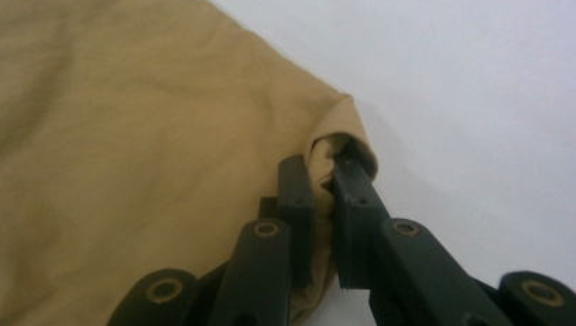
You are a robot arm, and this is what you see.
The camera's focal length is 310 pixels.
The camera sees the spot at pixel [184, 175] at a depth of 9.1 cm.
Going straight from the spot at pixel [468, 41] to the spot at pixel [184, 175] covers 13.5 cm.
The camera is separated from the spot at pixel [353, 234] by 7.1 cm.
